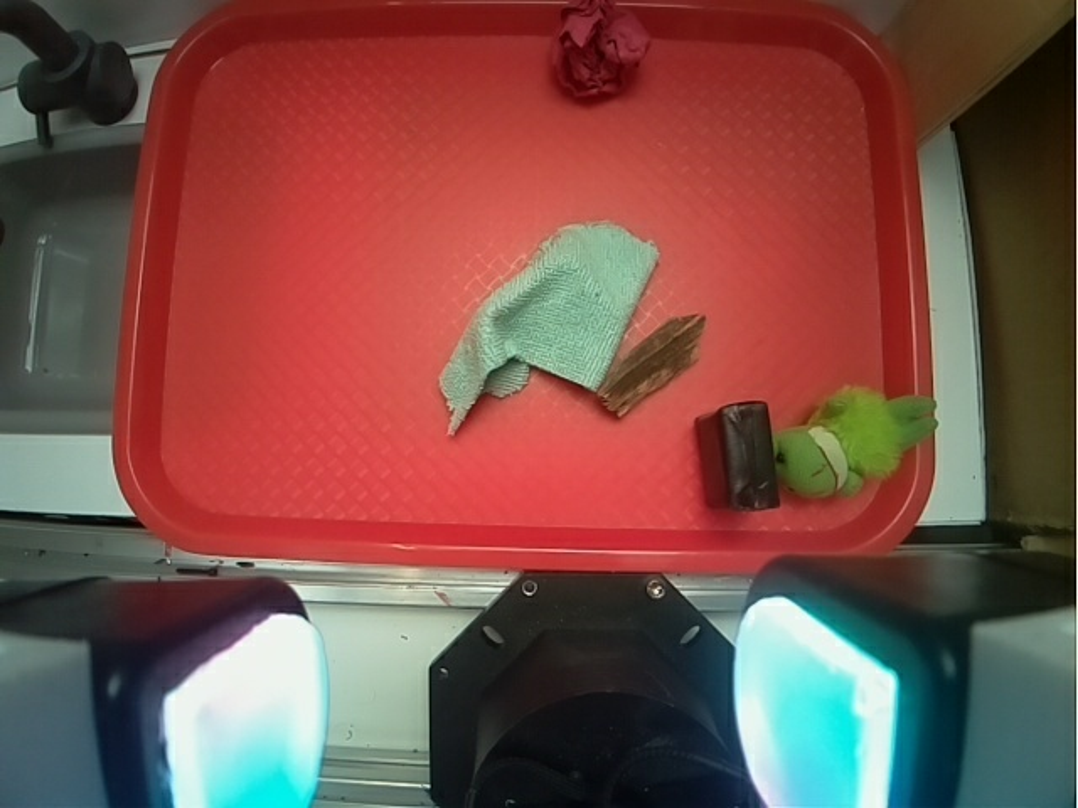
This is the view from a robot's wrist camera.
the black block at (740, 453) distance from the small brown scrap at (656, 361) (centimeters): 6.4
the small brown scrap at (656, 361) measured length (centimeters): 6.9
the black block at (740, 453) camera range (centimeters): 25.4
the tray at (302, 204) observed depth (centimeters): 30.4
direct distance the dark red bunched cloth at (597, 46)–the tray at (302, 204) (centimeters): 18.3
